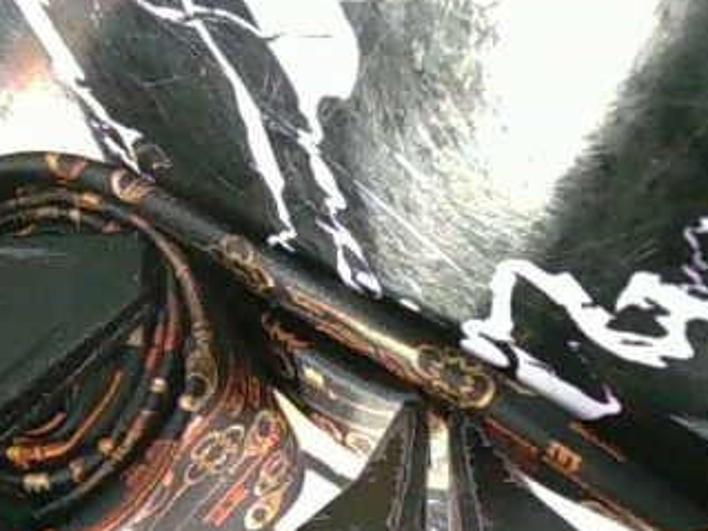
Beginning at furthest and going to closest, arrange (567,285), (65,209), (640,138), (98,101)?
1. (65,209)
2. (98,101)
3. (567,285)
4. (640,138)

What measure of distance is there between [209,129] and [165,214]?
0.03m

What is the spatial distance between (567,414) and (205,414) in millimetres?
56

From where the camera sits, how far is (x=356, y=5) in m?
0.07

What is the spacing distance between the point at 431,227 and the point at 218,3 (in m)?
0.03

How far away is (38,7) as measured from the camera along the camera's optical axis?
0.374 feet

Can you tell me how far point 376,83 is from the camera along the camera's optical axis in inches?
3.07

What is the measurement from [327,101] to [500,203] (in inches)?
0.78

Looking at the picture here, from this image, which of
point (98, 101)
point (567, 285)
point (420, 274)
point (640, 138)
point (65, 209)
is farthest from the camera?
point (65, 209)

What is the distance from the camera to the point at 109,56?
11.3 cm

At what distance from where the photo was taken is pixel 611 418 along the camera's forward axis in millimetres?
110

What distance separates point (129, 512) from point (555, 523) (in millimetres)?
70

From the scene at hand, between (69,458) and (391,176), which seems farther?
(69,458)

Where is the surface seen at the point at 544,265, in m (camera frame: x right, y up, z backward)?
(0.019, 0.000, -0.086)

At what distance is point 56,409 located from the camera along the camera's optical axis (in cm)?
13.5

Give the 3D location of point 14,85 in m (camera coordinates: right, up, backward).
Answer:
(-0.055, 0.029, -0.149)

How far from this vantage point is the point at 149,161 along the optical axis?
0.457 ft

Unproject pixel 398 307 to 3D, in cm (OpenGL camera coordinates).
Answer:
(0.7, -0.6, -12.4)

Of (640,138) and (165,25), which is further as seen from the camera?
(165,25)

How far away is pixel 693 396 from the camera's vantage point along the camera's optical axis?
8.9 cm

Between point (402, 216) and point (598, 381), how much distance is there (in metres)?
0.03

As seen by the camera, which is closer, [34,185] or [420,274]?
[420,274]

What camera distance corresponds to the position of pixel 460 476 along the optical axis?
11.2 cm
